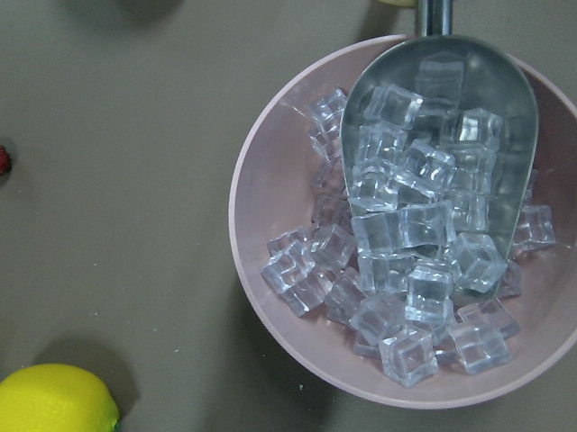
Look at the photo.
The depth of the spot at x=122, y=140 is 14 inches.
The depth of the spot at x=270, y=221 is 11 inches.
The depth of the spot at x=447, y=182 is 9 inches.
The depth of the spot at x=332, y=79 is 10 inches.
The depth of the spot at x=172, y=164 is 14 inches.
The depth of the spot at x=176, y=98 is 14 inches.
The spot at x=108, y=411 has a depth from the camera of 11 inches.
